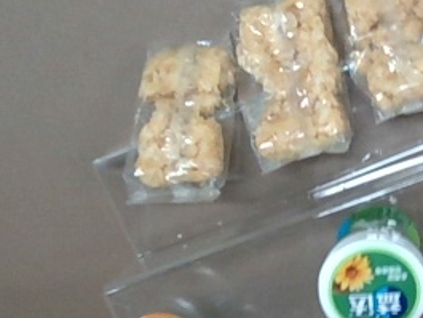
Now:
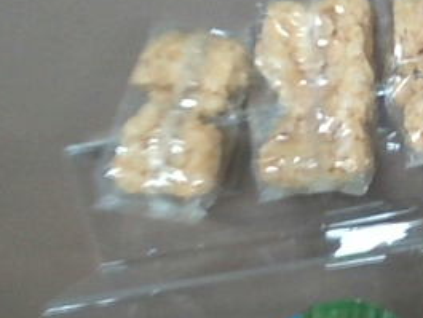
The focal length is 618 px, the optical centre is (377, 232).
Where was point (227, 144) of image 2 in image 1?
[227, 134]
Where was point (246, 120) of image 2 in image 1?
[239, 110]
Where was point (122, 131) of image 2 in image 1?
[139, 138]
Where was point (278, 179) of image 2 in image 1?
[274, 153]
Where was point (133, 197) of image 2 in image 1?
[158, 189]
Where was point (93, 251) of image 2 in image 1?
[128, 248]
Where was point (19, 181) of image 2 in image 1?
[56, 199]
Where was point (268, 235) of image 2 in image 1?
[274, 206]
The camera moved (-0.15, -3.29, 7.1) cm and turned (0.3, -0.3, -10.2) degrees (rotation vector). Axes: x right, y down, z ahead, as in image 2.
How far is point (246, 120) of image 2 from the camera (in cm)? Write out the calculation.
Match in image 1: (239, 110)
Lens distortion: small
Corrected for the turn = (239, 110) rotated by (-0.3, 0.3, 10.2) degrees = (266, 91)
Disparity in y = 91 − 120 = -29 px
Pixels from centre = 91 − 232 = -141 px
Depth = (focal length × move down − pixels from centre × move ahead) ÷ disparity = (618 × (-3.29) − (-141) × 7.1) ÷ (-29) = (-2033.22 − (-1001.1)) ÷ (-29) = -1032.12 ÷ (-29) = 35.6 cm
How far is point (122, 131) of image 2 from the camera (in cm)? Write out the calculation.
Match in image 1: (139, 138)
Lens distortion: small
Corrected for the turn = (139, 138) rotated by (-0.3, 0.3, 10.2) degrees = (163, 101)
Disparity in x = 163 − 122 = 41 px
Pixels from centre = 163 − 377 = -214 px
Depth = (focal length × move right − pixels from centre × move ahead) ÷ disparity = (618 × (-0.15) − (-214) × 7.1) ÷ 41 = (-92.7 − (-1519.4)) ÷ 41 = 1426.7 ÷ 41 = 34.8 cm
